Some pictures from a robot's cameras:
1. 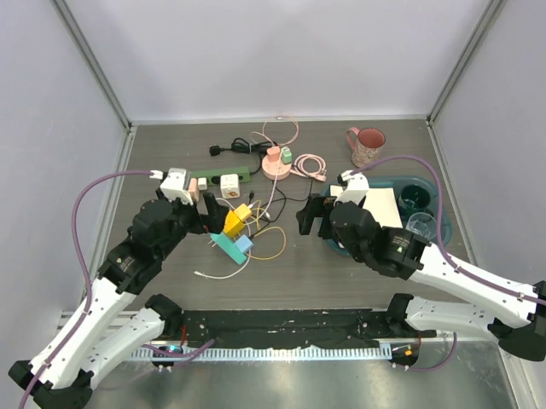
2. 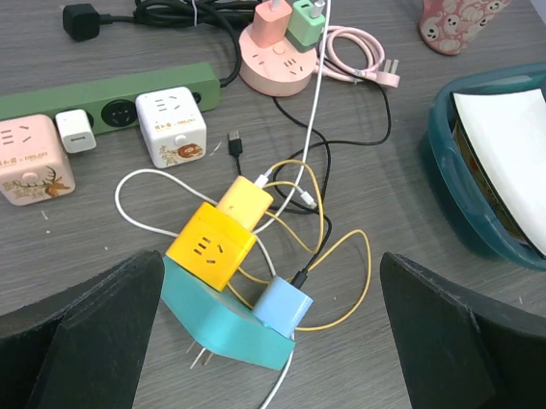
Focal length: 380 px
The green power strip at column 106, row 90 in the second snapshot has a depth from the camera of 377 mm.
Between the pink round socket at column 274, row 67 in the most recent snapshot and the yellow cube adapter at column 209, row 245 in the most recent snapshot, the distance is 248 mm.
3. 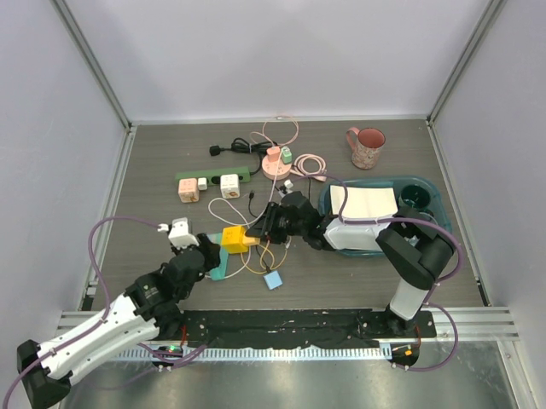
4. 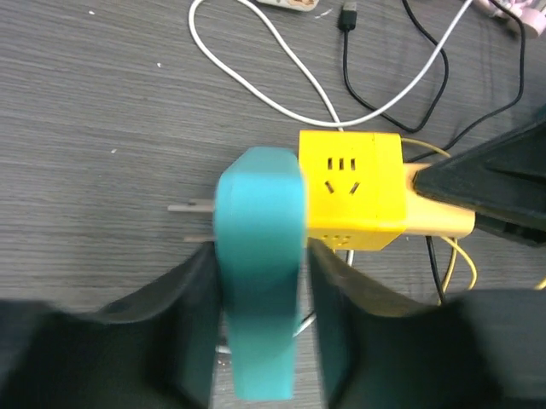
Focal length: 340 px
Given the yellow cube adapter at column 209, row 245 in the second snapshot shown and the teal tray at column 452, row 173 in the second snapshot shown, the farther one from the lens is the teal tray.
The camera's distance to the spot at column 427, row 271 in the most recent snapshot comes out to 286 mm.
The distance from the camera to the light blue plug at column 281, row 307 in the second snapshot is 335 mm.
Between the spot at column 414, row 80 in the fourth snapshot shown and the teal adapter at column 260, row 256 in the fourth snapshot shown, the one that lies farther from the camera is the spot at column 414, row 80 in the fourth snapshot shown.
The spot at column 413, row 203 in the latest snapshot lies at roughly 189 mm from the camera.
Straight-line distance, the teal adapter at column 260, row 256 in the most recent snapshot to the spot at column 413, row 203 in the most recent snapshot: 111 mm.
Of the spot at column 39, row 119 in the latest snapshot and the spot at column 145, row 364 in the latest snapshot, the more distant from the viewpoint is the spot at column 39, row 119 in the latest snapshot.
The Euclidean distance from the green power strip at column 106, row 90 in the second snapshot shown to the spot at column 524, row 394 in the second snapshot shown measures 404 mm.
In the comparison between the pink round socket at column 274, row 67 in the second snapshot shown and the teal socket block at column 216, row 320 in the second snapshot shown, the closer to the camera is the teal socket block.
